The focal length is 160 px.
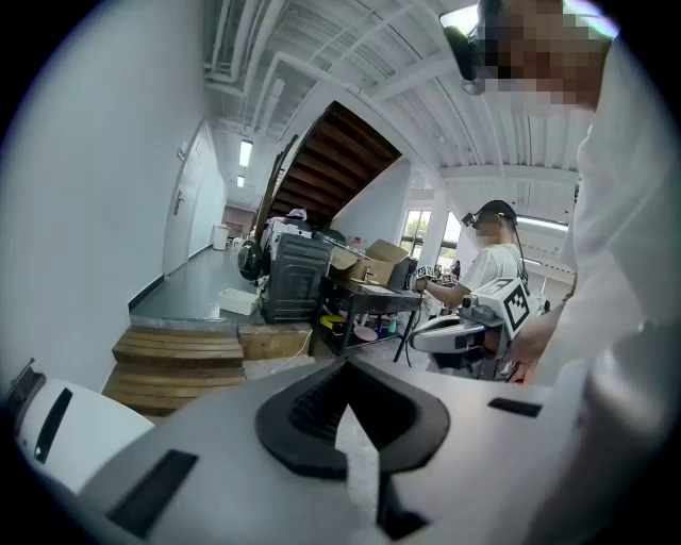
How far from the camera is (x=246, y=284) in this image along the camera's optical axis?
218.9 centimetres

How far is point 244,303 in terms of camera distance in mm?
1339

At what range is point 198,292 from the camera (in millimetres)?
1468

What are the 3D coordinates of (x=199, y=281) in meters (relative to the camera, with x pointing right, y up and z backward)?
(-1.888, -0.083, -1.724)

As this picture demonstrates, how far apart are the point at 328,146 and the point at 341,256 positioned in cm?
162.0

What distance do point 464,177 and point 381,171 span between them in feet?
4.041

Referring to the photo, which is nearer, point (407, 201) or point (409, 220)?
point (407, 201)

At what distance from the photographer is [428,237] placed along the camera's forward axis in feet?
8.227

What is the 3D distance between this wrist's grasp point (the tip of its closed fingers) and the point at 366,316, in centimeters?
159.3

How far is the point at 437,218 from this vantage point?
7.804 ft

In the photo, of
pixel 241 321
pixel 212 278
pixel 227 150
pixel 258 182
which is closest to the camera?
pixel 241 321

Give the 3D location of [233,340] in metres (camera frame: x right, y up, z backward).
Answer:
(-0.869, -0.522, -1.099)

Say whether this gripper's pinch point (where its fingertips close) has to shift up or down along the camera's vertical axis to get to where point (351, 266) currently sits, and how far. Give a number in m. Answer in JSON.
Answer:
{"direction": "up", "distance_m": 0.141}

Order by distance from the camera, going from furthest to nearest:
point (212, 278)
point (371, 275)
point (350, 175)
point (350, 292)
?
point (350, 175) > point (212, 278) > point (371, 275) > point (350, 292)

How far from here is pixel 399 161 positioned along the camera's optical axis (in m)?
2.027

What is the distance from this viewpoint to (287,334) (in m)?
1.313

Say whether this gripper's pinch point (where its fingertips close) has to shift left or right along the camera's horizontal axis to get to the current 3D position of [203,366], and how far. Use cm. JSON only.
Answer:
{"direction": "left", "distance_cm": 95.2}

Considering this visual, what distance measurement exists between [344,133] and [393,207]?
3.954 feet

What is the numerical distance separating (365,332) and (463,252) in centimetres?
342.8

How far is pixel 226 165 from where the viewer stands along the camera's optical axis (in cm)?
334.2

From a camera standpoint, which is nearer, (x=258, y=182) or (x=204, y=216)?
(x=204, y=216)

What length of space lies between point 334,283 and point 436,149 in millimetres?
2272

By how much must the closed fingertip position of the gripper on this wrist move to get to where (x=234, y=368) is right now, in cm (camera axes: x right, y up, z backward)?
(-77.9, -62.1, -82.4)

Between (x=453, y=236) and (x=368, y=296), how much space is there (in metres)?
3.614

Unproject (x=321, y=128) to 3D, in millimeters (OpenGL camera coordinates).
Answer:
(-241, 1793, -1541)

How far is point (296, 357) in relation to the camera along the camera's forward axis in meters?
1.406

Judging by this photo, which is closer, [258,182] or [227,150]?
[227,150]
